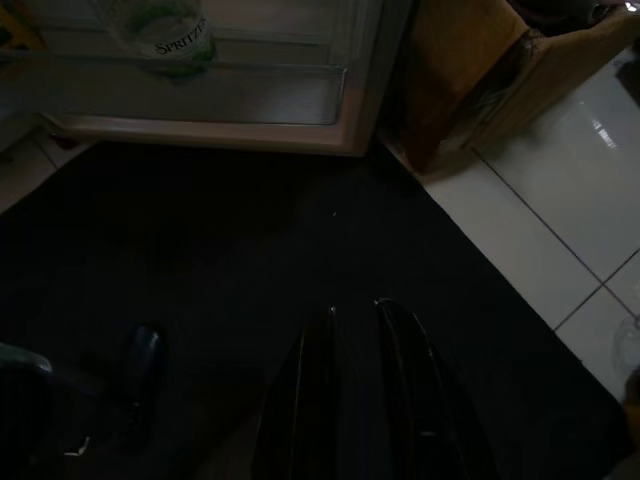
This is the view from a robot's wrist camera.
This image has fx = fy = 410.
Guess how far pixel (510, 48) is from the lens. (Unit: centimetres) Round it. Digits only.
38
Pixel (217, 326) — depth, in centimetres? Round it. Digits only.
65
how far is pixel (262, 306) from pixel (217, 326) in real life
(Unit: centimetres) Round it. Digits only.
8
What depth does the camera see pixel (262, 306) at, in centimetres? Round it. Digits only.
65
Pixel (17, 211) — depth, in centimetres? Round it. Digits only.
68
